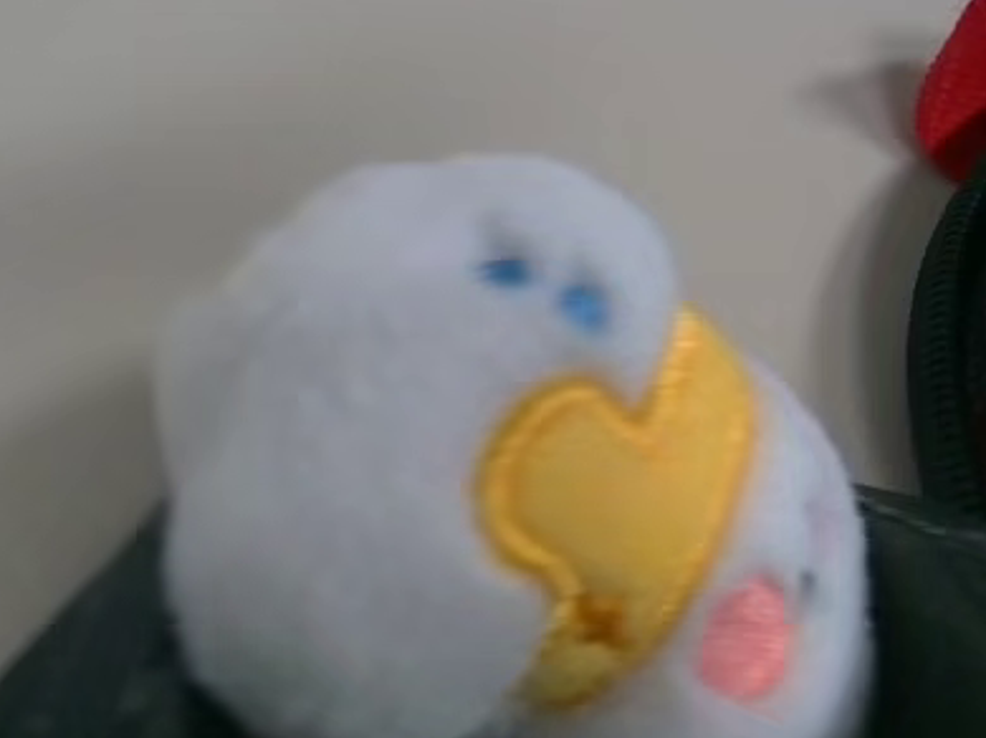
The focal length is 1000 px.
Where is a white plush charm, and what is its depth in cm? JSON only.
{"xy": [506, 534], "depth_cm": 6.7}
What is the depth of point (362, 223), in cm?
7.6
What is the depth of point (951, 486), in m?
0.122
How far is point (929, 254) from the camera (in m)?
0.139
